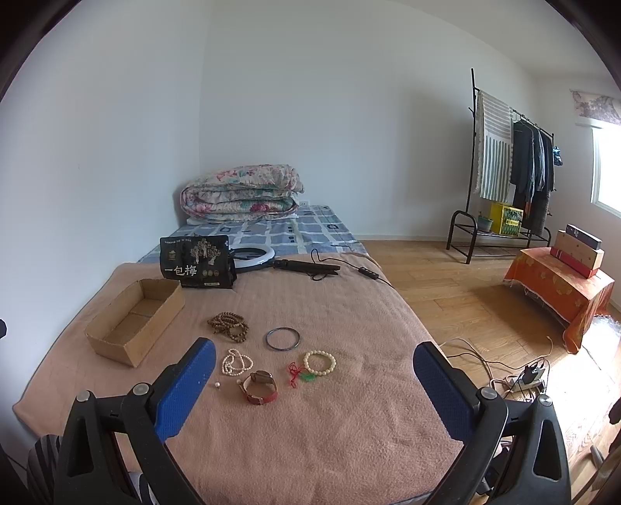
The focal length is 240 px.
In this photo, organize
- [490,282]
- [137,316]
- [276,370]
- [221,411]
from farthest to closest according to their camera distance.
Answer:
[490,282], [137,316], [276,370], [221,411]

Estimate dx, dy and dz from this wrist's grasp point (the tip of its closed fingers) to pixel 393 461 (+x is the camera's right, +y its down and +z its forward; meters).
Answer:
(0.111, 0.226, 0.107)

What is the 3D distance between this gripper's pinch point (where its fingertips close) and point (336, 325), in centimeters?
40.3

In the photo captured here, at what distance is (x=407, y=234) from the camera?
6.816 ft

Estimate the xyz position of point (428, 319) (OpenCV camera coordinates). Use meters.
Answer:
(0.567, 0.241, 1.051)

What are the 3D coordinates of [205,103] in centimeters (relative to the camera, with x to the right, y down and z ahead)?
(-82.6, -129.1, 138.8)

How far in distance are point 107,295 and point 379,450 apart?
839 millimetres

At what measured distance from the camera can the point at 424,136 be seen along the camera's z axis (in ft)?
5.492

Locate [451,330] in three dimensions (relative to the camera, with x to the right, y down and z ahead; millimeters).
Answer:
(654, 284, 958)

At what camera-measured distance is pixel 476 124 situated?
4.366 feet

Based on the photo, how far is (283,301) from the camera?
1.976ft

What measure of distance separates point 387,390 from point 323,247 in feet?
2.287

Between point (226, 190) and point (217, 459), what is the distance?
133.3cm

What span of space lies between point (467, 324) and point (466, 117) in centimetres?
195.4

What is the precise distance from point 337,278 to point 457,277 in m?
1.176

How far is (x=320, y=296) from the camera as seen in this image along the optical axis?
631 millimetres

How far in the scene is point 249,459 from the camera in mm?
241

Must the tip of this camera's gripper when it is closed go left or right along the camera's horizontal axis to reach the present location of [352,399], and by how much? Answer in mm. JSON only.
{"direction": "right", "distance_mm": 65}

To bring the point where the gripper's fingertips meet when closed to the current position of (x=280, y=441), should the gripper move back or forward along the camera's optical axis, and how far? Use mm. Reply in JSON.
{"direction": "forward", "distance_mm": 144}

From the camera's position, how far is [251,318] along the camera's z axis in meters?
0.534

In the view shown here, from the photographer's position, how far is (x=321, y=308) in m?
0.581

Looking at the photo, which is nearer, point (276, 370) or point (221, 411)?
point (221, 411)

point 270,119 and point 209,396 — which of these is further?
point 270,119

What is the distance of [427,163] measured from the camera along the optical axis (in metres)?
1.787

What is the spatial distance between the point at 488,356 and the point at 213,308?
1060mm

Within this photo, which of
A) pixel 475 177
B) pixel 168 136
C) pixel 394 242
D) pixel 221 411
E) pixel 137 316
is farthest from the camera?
pixel 394 242

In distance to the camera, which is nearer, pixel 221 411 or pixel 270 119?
pixel 221 411
